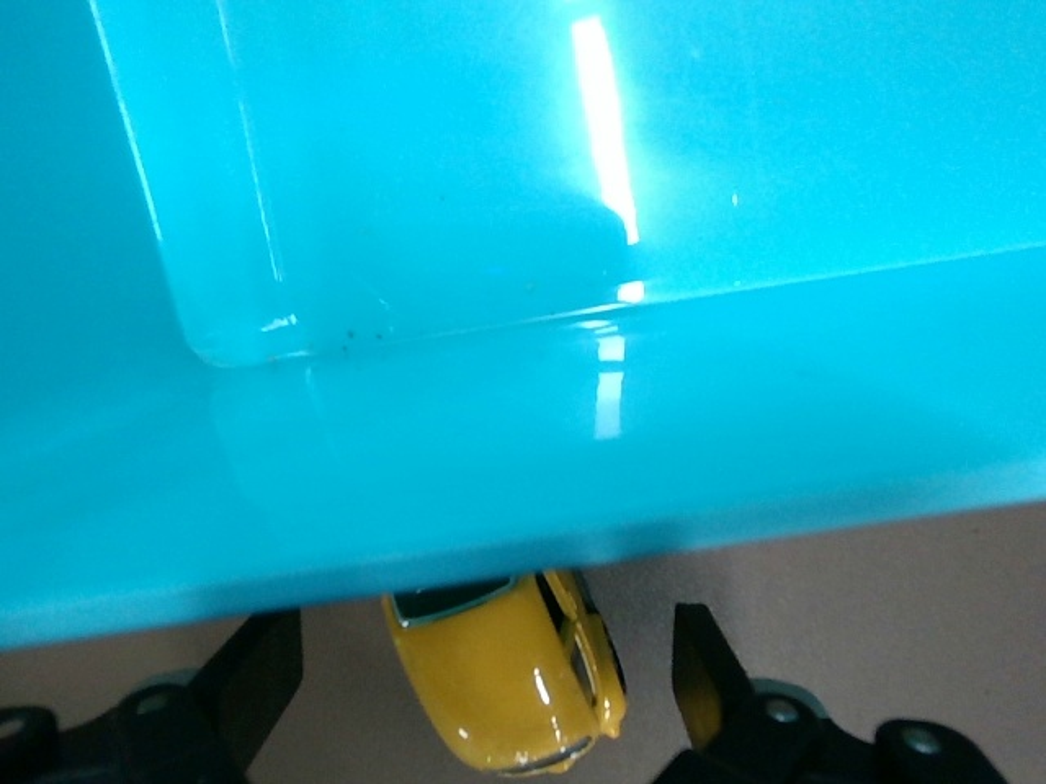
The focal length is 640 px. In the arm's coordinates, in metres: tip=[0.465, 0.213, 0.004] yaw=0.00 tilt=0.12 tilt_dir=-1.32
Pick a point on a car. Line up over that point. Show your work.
Car: at (510, 660)
Where the gripper would land: (488, 638)
Gap right in the picture ≈ 0.006 m
Gap up in the picture ≈ 0.008 m (measured parallel to the ground, though from here the point appears below the landing spot)
Picture right, in the arm's axes = (cos(yaw), sin(yaw)) = (cos(0.00), sin(0.00)) = (1.000, 0.000)
Picture up, in the arm's axes = (-sin(yaw), cos(yaw)) = (0.000, 1.000)
Move = gap right · picture right + gap up · picture up = 0.006 · (1.000, 0.000) + 0.008 · (0.000, 1.000) = (0.006, 0.008) m
Target = tip + move = (0.465, 0.213) + (0.006, 0.008) = (0.471, 0.221) m
Length of the move = √(0.006² + 0.008²) = 0.010 m
Lined up before the move (within 0.02 m)? 0.010 < 0.02, so yes
